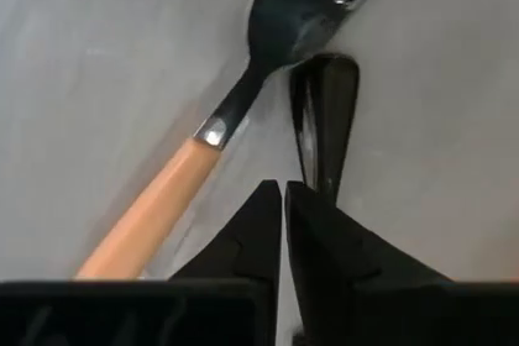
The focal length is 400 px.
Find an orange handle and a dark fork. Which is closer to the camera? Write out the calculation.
Orange handle: at (126, 248), depth ~ 12.5 cm
Dark fork: at (297, 16), depth ~ 9.6 cm
Compare the depths: 9.6 < 12.5
Answer: dark fork
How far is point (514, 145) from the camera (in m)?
0.13
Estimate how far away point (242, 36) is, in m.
0.10
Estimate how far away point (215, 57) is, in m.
0.10
